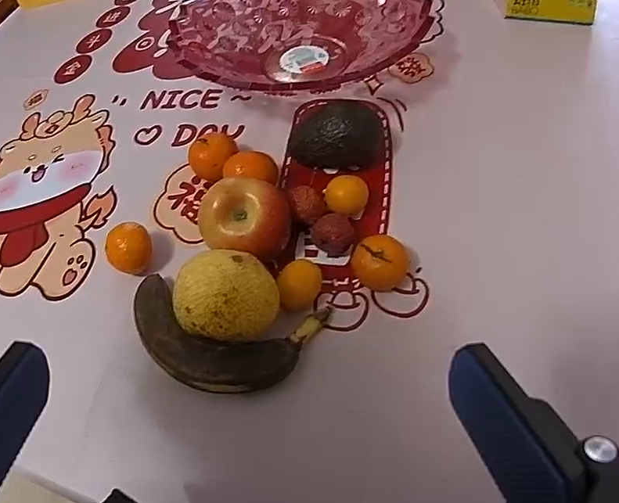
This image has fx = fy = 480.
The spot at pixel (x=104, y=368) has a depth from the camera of 32.6 centimeters.
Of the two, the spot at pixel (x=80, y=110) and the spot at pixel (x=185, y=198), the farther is the spot at pixel (x=80, y=110).
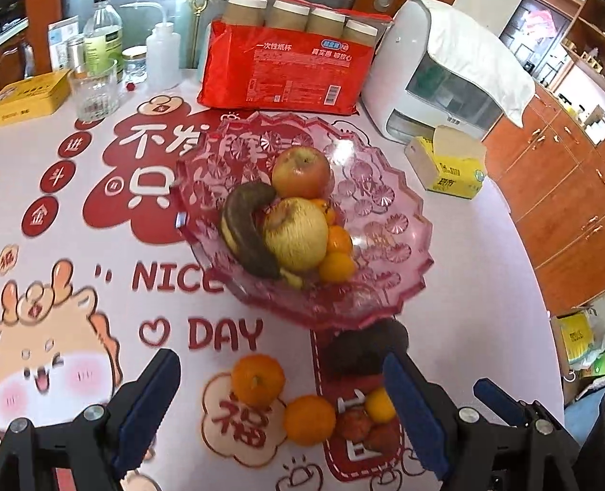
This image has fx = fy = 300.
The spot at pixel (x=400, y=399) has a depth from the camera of 9.0 centimeters.
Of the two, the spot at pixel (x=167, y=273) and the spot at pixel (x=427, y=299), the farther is the spot at pixel (x=427, y=299).
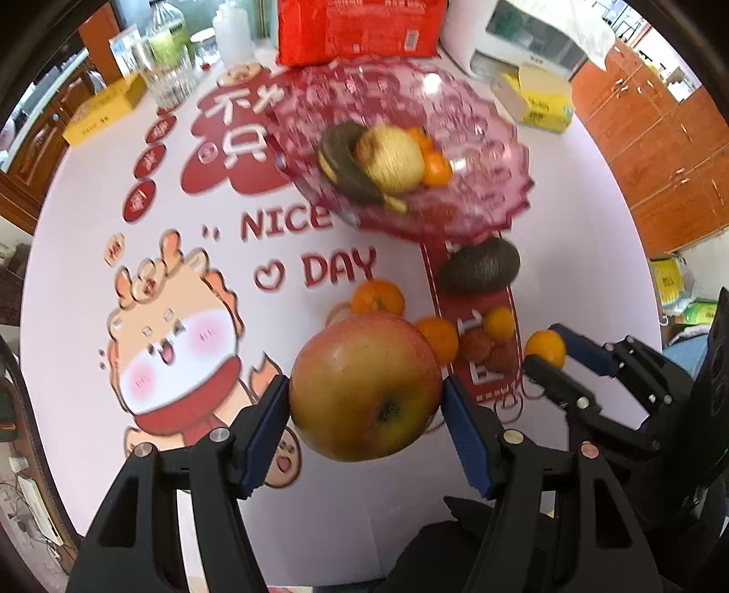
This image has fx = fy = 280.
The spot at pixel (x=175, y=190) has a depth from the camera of 25.3 centimeters.
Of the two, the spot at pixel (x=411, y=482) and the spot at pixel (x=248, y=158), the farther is the spot at pixel (x=248, y=158).
